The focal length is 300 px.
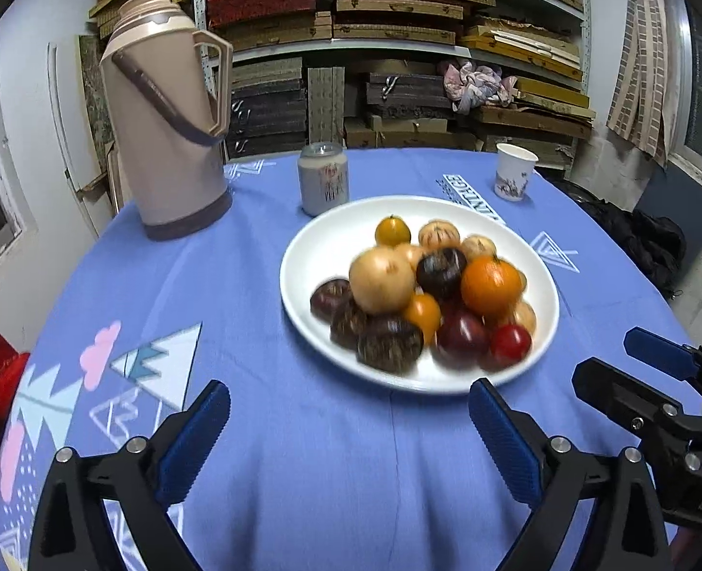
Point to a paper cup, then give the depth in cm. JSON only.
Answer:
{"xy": [514, 171], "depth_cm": 40.1}

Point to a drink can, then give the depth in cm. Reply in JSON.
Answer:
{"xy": [325, 179], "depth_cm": 35.2}

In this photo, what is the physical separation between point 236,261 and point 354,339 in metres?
0.191

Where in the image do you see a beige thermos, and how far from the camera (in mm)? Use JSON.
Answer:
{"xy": [169, 108], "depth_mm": 263}

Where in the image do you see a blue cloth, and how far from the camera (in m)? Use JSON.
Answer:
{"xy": [232, 288], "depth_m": 0.292}

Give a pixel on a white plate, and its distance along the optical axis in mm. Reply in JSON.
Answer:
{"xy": [310, 254], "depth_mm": 293}

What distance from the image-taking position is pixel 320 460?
0.169 m

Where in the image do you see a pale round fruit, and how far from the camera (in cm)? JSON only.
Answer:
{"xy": [381, 281], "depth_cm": 18.5}

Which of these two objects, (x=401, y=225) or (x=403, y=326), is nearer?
(x=403, y=326)

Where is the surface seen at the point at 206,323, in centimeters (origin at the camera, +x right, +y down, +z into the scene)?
(-13.7, 3.5, 25.8)

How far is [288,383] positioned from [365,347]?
0.229 feet

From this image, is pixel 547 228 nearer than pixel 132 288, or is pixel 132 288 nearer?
pixel 132 288

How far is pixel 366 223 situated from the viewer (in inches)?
13.46

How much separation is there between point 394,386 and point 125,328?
282 millimetres

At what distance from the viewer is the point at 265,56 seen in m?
0.949

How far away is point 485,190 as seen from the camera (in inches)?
18.06

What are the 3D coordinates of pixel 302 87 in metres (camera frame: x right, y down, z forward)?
(-0.210, -0.863, 1.085)

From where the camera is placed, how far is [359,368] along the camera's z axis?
180mm

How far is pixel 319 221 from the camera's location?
0.314 meters

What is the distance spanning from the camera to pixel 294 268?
0.267m

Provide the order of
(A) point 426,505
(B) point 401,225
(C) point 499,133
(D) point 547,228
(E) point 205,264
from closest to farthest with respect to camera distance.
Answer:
(A) point 426,505 → (B) point 401,225 → (E) point 205,264 → (D) point 547,228 → (C) point 499,133

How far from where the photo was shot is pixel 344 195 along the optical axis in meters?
0.382

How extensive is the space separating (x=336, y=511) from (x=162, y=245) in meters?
0.398
